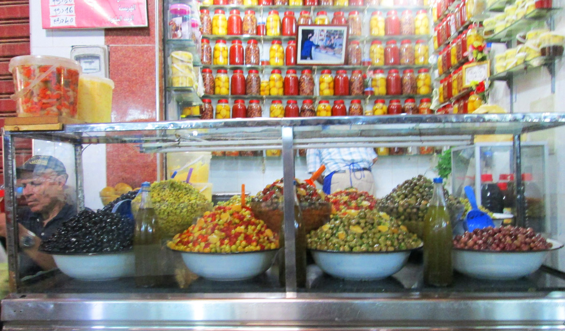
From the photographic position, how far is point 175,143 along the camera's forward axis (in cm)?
154

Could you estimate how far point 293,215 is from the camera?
111 cm

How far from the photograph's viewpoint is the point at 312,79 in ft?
14.8

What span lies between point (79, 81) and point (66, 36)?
1718 millimetres

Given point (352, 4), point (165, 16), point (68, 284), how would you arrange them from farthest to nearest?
point (352, 4) → point (165, 16) → point (68, 284)

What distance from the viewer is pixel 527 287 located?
110cm

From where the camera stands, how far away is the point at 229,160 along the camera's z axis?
4.69m

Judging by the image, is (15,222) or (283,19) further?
(283,19)

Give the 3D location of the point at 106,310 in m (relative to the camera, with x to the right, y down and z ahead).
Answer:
(-0.50, 0.41, 1.08)

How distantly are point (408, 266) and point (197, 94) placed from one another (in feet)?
9.23

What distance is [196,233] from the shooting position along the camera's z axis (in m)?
1.21

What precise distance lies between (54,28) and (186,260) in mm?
2444

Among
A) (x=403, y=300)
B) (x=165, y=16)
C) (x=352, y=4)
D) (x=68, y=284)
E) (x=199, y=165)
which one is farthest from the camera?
(x=352, y=4)

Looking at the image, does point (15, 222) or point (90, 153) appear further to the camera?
point (90, 153)

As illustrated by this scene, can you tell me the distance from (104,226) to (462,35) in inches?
143

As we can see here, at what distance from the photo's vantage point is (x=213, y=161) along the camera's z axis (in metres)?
4.71

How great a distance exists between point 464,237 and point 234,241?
711mm

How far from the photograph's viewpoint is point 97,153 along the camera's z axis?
2742mm

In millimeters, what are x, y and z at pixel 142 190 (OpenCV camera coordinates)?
(-450, 82, 1225)

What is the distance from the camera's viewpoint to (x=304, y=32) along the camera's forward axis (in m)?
4.37

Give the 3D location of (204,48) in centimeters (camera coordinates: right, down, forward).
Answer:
(-89, -134, 437)

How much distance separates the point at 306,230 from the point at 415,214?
378mm

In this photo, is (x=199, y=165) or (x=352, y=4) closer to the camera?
(x=199, y=165)
